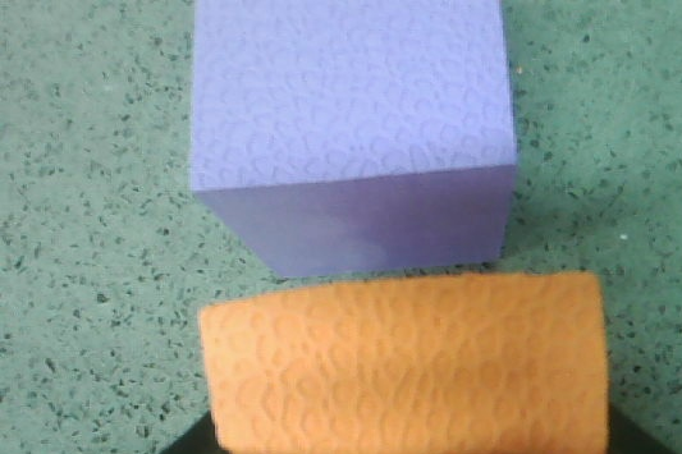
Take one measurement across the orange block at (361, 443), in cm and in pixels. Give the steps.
Real span ≈ 5.5 cm
Opposite edges: (220, 443), (607, 443)
Apparent span = 607 - 220 = 387 px
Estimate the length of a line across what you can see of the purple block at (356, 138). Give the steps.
Real span ≈ 6.0 cm
Opposite edges: (192, 138), (513, 138)
Apparent span = 513 - 192 = 321 px
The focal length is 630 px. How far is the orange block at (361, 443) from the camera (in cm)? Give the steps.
Depth = focal length · real span / apparent span = 630 · 5.5 / 387 = 9.0 cm
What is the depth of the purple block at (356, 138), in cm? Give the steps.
Depth = focal length · real span / apparent span = 630 · 6.0 / 321 = 11.8 cm
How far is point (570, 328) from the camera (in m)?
0.090
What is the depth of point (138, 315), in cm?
17.1
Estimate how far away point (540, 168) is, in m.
0.173
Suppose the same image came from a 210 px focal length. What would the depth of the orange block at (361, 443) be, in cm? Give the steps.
Depth = focal length · real span / apparent span = 210 · 5.5 / 387 = 3.0 cm
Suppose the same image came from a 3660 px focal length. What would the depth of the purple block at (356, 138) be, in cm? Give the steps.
Depth = focal length · real span / apparent span = 3660 · 6.0 / 321 = 68.4 cm
